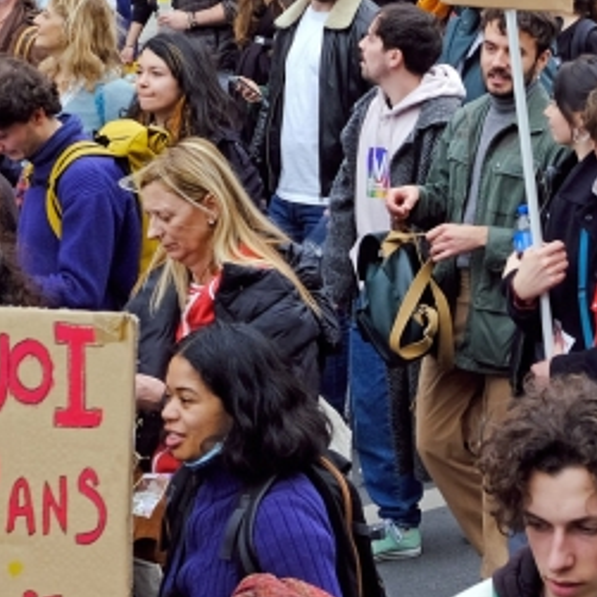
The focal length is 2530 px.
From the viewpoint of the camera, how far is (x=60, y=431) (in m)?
3.64

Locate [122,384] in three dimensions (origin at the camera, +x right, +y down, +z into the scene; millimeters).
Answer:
(-249, 121, 3612)

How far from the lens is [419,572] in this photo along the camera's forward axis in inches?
304

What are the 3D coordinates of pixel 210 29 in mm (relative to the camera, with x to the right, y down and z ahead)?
(-390, -1188, 11176)

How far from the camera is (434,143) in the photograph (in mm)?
7622

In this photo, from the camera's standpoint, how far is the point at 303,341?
6007 mm

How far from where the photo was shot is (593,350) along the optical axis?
20.9ft

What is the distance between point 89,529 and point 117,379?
21 cm

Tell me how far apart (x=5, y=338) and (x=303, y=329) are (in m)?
2.39

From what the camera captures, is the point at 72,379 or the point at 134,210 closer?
the point at 72,379

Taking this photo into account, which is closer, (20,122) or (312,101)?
(20,122)

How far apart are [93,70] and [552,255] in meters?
2.58

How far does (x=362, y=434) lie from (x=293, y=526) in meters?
3.27

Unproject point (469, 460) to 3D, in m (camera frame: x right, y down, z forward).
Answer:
(0.49, 0.46, 7.30)

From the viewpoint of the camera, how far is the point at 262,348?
4952 mm

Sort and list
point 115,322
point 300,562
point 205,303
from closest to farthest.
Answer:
point 115,322 → point 300,562 → point 205,303

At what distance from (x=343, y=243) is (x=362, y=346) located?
13.0 inches

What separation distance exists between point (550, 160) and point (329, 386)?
178cm

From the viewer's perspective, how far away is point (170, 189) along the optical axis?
6.19 metres

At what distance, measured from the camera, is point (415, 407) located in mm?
7486

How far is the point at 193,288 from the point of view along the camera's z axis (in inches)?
246

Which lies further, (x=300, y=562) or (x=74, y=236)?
(x=74, y=236)

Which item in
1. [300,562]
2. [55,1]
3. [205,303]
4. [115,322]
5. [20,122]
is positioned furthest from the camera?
[55,1]
